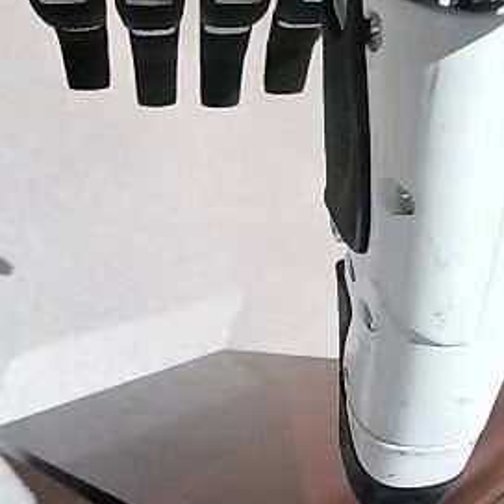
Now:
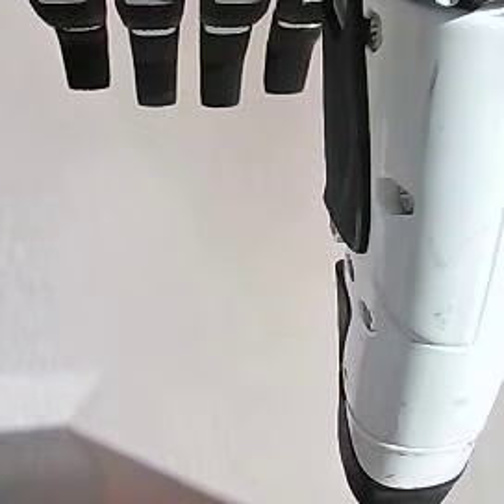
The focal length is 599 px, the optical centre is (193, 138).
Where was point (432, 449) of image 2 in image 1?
on the gripper
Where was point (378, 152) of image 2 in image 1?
on the gripper
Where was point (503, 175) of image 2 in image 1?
on the gripper
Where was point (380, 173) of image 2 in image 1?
on the gripper
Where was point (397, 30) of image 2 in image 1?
on the gripper
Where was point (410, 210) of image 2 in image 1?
on the gripper
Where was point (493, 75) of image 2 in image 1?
on the gripper
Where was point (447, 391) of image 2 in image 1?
on the gripper
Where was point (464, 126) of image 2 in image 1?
on the gripper
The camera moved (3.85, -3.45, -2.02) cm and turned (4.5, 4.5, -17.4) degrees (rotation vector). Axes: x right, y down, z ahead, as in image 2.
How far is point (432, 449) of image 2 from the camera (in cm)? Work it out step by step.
Same point in image 1: it moves with the camera, so can't triangulate
Estimated depth: about 10.7 cm
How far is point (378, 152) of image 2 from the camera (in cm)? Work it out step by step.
Same point in image 1: it moves with the camera, so can't triangulate
Estimated depth: about 8.7 cm
